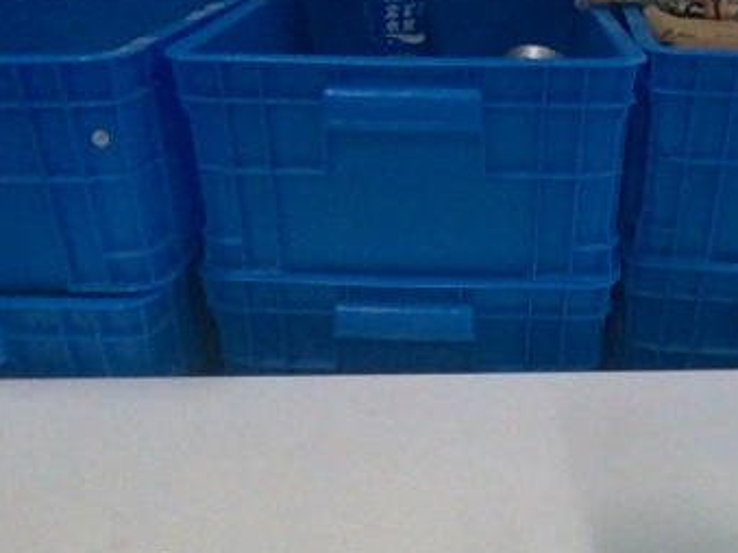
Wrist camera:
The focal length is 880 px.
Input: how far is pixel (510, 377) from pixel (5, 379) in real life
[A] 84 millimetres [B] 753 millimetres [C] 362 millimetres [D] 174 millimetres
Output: C
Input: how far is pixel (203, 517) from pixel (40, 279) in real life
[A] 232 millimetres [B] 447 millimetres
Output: A
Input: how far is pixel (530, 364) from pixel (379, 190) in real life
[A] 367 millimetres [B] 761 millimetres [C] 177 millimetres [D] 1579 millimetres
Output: C
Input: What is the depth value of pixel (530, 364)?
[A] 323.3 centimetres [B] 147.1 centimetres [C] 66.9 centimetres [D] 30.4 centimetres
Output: C
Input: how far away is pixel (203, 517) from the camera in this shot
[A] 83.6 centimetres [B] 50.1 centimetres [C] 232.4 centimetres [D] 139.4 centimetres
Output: B
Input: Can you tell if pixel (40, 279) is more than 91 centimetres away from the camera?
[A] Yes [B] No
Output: B
